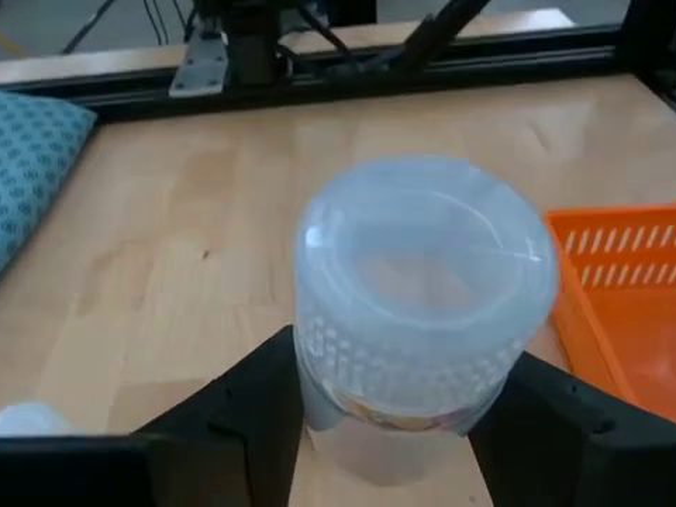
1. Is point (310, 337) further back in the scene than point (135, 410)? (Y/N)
N
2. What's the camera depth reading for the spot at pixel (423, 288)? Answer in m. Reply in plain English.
Its depth is about 0.065 meters.
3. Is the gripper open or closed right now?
Partly open, around a container
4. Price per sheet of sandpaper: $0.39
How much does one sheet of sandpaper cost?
One sheet of sandpaper costs $0.39.
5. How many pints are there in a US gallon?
There are 8 pints in a US gallon.
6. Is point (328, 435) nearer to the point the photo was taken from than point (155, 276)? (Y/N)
Y
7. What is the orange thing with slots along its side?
It looks like a plastic basket.
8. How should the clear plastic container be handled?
Grip it gently and keep it upright
